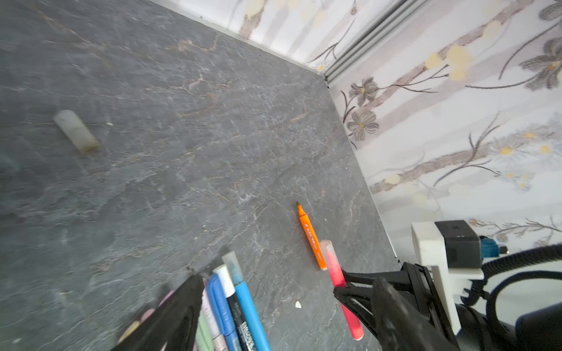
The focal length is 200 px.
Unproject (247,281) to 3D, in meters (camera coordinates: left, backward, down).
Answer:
(0.048, -0.250, 0.129)

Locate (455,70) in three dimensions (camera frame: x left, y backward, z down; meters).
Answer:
(-0.449, -0.519, -0.256)

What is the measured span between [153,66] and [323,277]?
0.40 meters

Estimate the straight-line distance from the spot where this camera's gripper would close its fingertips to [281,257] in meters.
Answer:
0.21

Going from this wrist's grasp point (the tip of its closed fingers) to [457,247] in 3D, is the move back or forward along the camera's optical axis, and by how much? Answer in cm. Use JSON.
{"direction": "forward", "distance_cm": 6.4}

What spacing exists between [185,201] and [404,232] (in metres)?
0.68

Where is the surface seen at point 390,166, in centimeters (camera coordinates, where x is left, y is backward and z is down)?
(-35.0, -65.3, -2.1)

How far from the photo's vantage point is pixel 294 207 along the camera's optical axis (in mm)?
352

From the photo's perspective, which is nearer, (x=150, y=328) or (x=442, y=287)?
(x=150, y=328)

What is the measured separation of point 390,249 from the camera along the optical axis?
0.58 metres

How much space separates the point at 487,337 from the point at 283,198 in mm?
269

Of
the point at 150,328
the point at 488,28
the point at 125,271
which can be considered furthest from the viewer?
the point at 488,28

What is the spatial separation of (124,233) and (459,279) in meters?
0.30

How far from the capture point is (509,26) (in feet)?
1.48

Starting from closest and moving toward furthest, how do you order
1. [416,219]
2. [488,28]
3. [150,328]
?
[150,328]
[488,28]
[416,219]

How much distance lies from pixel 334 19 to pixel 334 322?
2.159ft

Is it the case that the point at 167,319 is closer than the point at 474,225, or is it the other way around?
the point at 167,319

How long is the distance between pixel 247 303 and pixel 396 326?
0.19 m

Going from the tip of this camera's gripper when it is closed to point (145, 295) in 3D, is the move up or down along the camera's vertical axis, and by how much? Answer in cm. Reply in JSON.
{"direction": "down", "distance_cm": 5.4}

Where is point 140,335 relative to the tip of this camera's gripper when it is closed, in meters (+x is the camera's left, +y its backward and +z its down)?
(0.045, 0.035, -0.004)

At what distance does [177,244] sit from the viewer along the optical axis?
21.1cm

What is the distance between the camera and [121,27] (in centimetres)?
24.5

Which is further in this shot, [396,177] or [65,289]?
[396,177]

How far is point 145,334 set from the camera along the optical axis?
0.200 feet

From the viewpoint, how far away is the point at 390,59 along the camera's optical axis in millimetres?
610

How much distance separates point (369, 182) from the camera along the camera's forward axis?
2.304ft

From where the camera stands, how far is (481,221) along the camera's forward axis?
1.741ft
